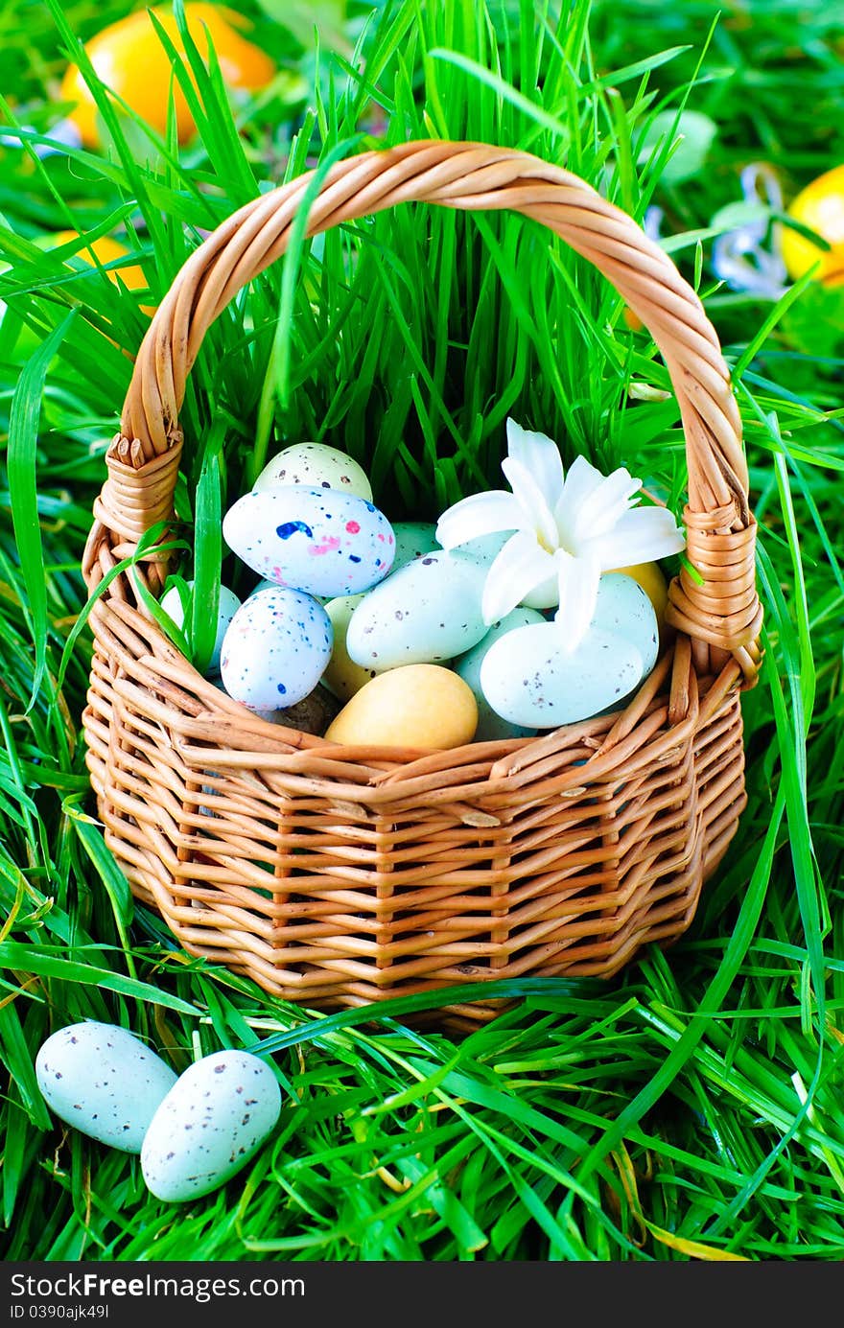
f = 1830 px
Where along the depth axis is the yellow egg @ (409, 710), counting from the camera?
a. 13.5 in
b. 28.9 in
a. 13.5 in
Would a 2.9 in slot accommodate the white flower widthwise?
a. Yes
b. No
a. Yes
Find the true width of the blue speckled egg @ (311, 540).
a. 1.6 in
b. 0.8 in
b. 0.8 in
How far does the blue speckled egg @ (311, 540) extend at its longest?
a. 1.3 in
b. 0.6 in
a. 1.3 in
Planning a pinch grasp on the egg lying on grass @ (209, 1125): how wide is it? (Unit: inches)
0.7 in
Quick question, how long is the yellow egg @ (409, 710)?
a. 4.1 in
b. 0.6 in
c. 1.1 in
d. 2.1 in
c. 1.1 in
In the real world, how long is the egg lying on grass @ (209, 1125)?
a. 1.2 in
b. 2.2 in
a. 1.2 in
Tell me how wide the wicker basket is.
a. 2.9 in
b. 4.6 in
b. 4.6 in
